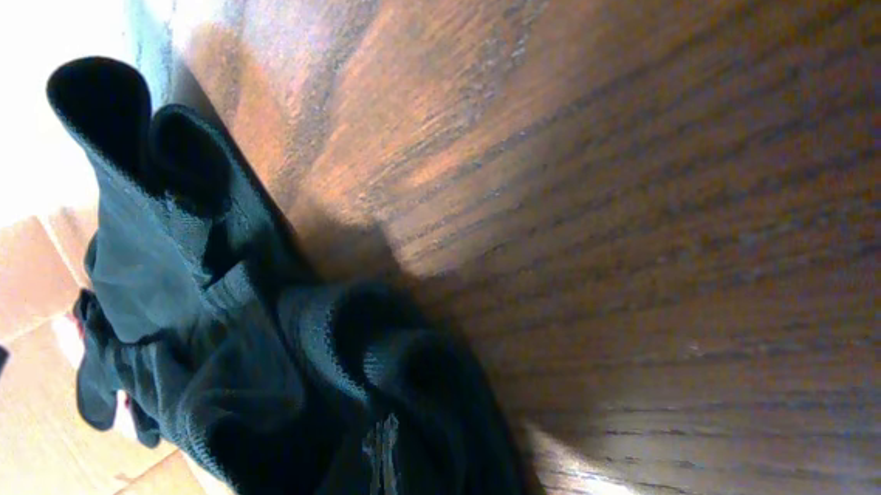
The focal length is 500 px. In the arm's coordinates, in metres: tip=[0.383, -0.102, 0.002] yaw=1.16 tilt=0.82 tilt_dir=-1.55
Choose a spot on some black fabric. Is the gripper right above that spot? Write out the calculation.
Black fabric: at (290, 372)
Going straight down, the gripper lands at: (436, 398)
Error right in the image ≈ -0.029 m
Error up in the image ≈ -0.002 m
Image right, in the arm's axes = (cos(yaw), sin(yaw)) = (cos(1.16), sin(1.16)) = (0.399, 0.917)
Image up, in the arm's axes = (-sin(yaw), cos(yaw)) = (-0.917, 0.399)
Move = error right × image right + error up × image up = -0.029 × (0.399, 0.917) + (-0.002) × (-0.917, 0.399) = (-0.010, -0.027) m
Goal = tip + move = (0.383, -0.102) + (-0.010, -0.027) = (0.373, -0.129) m
Length of the move = √((-0.010)² + (-0.027)²) = 0.029 m
Lined up (within 0.02 m)? 0.029 ≥ 0.02, so no
